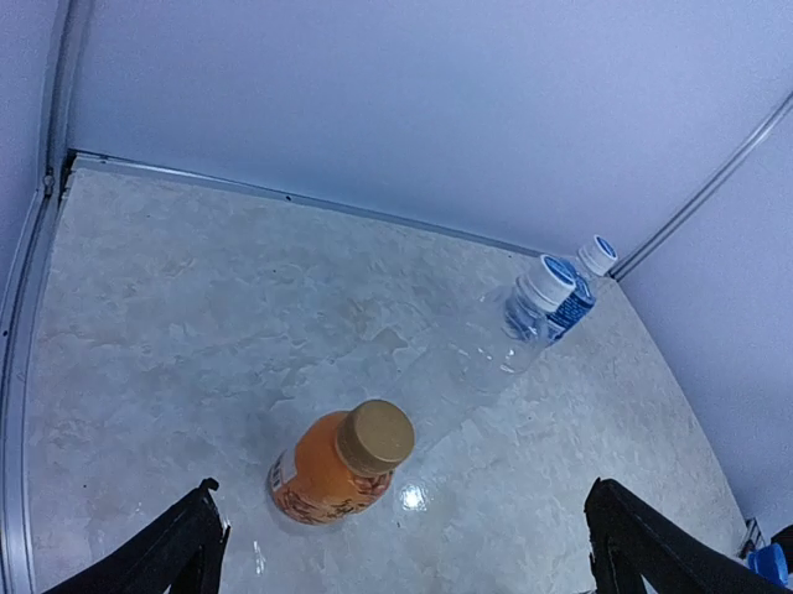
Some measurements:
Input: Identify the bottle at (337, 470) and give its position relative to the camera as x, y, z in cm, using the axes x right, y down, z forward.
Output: (-3.4, 9.7, 23.1)
